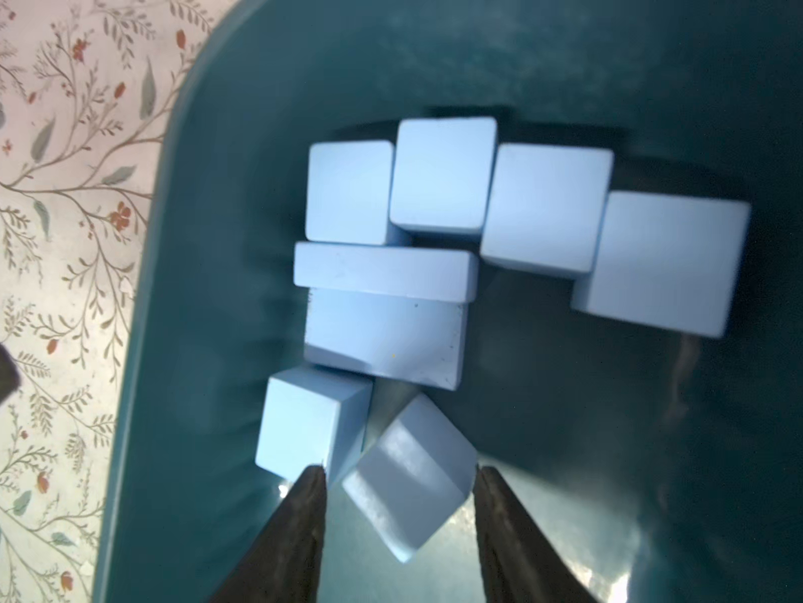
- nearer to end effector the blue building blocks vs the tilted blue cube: The tilted blue cube
